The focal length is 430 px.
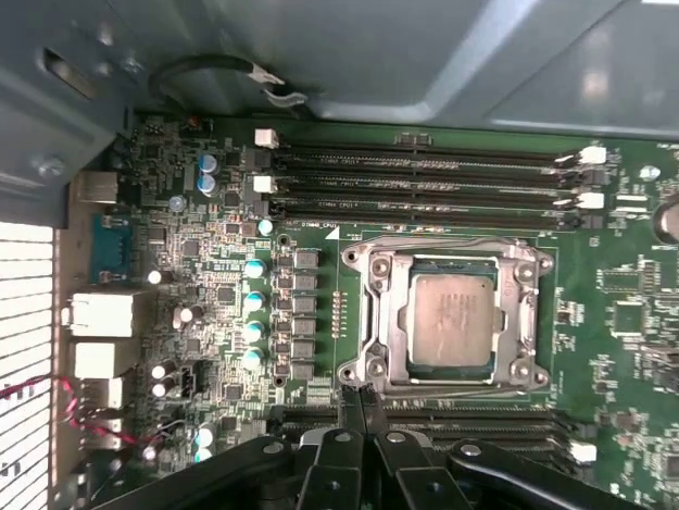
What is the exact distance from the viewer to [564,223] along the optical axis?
0.682 ft

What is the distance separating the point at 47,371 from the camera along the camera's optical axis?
160 millimetres

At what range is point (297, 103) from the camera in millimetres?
190

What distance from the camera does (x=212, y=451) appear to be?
0.199 m

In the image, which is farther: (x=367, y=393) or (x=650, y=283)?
(x=650, y=283)

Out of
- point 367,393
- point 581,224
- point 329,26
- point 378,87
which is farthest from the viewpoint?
point 581,224

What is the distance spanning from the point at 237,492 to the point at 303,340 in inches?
4.35

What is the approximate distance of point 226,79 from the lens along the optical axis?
168 millimetres

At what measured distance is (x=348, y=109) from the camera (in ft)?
0.662

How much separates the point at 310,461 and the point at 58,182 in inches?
4.89

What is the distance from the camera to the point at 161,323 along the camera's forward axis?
202 mm

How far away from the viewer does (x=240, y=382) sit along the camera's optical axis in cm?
20.4

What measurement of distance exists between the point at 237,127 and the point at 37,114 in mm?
98

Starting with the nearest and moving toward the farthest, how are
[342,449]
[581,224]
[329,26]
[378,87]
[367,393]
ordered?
1. [342,449]
2. [329,26]
3. [367,393]
4. [378,87]
5. [581,224]

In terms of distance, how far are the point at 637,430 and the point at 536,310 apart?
0.085 m

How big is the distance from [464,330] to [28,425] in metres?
0.179

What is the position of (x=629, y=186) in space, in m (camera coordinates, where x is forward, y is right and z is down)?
(0.216, 0.146, -0.034)

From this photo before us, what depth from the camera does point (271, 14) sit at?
128 millimetres

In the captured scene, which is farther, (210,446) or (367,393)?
(210,446)

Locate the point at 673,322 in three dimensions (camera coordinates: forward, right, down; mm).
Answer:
(217, 170, 34)

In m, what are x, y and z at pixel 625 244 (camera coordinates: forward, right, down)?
(0.215, 0.144, -0.005)

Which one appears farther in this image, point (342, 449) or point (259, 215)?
point (259, 215)

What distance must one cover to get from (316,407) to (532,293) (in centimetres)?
11.7
